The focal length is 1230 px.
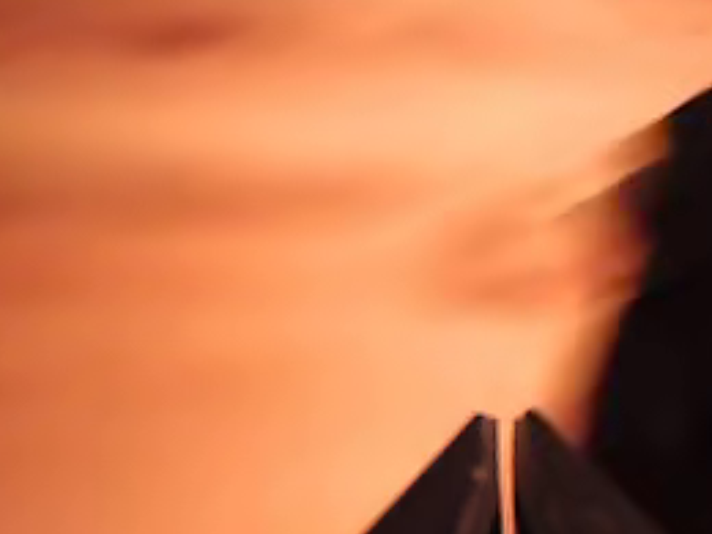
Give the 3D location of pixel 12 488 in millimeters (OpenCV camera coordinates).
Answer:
(-90, 58, 344)

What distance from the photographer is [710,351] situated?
39.4 centimetres

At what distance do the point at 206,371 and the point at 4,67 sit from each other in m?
0.222

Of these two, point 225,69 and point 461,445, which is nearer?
point 461,445

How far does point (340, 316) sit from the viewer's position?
0.418 meters

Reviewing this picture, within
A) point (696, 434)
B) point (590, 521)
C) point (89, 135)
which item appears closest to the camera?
point (590, 521)

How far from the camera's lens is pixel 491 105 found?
55.9 cm

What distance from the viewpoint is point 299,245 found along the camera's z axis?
451mm

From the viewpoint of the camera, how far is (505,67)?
0.595 metres

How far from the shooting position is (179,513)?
341mm

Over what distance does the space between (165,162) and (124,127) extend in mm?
33

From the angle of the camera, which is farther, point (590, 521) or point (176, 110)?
point (176, 110)

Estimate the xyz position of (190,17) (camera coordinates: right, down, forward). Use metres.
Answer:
(-0.080, -0.122, 0.606)

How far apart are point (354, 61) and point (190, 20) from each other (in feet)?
0.279

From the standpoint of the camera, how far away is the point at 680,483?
34.6 cm

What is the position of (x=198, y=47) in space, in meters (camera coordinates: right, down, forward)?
(-0.073, -0.102, 0.578)

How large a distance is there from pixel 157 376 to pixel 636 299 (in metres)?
0.167

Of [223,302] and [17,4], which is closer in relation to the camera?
[223,302]

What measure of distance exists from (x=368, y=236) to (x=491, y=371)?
0.277 ft

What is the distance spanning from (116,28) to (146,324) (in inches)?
8.97

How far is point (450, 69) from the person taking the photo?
58.6 cm

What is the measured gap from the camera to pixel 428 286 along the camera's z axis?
1.428 feet

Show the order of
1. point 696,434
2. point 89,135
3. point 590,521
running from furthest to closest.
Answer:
point 89,135
point 696,434
point 590,521
